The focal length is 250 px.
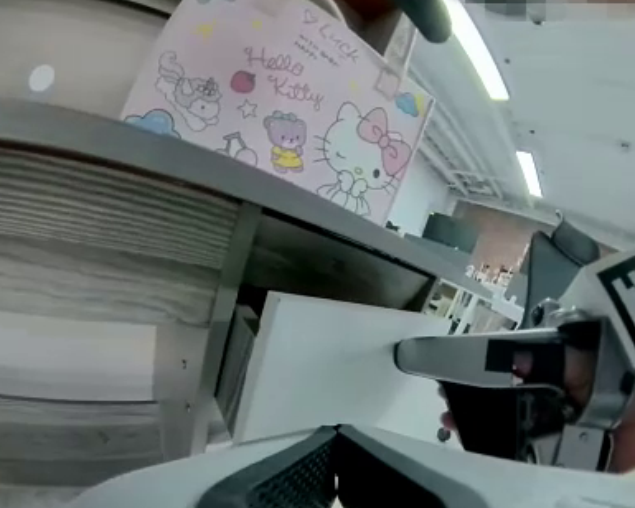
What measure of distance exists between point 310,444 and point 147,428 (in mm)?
444

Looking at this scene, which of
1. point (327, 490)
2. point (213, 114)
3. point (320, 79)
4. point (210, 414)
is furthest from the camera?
point (320, 79)

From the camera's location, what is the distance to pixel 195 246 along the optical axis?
11.9 centimetres

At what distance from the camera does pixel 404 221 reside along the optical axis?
4.610 meters

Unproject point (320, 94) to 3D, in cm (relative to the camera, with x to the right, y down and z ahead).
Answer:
(0.1, -19.5, 28.9)

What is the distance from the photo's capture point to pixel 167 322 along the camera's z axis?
11.9cm

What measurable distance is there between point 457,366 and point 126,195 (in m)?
0.190

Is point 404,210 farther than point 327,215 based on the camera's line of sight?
Yes

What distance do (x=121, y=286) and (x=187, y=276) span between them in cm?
3.3

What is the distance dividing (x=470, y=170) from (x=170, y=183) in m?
5.195

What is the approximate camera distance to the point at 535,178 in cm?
274.9

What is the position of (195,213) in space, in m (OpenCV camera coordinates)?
(-0.057, -0.020, 0.114)

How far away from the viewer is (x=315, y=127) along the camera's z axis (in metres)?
0.298

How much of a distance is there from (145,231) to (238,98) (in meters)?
0.212

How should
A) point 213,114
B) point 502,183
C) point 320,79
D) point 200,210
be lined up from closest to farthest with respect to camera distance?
1. point 200,210
2. point 213,114
3. point 320,79
4. point 502,183

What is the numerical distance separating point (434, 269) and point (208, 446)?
22.1cm

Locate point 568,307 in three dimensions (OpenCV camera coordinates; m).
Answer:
(0.165, 0.028, 0.116)

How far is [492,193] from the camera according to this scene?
14.673ft

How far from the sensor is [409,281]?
0.246 metres

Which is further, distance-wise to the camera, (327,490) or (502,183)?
(502,183)

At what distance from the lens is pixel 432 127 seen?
361.4 centimetres

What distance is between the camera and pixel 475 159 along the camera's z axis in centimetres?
369.4

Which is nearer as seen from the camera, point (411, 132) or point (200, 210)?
point (200, 210)
